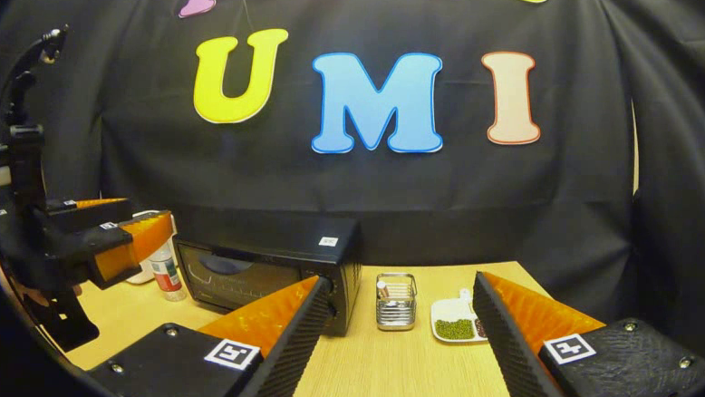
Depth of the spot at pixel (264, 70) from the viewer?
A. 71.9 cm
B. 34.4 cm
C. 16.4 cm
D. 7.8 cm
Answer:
A
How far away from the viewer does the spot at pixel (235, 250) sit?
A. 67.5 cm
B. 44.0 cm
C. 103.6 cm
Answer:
B
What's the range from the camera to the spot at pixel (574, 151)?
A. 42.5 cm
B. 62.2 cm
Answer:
B
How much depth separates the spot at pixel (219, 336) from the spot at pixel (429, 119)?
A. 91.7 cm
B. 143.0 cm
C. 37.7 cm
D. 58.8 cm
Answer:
D
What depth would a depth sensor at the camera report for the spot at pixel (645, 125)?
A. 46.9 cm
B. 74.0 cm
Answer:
A
